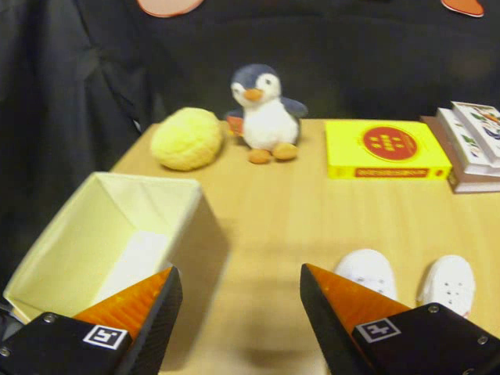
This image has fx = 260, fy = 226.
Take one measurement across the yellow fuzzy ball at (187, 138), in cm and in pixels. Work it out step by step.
Actual size ≈ 14.1 cm
Edges: (158, 127), (218, 151)
Size in the image = √((218 − 158)² + (151 − 127)²) = 65 px
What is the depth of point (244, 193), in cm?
47.5
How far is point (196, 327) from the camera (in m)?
0.270
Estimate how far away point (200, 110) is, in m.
0.586
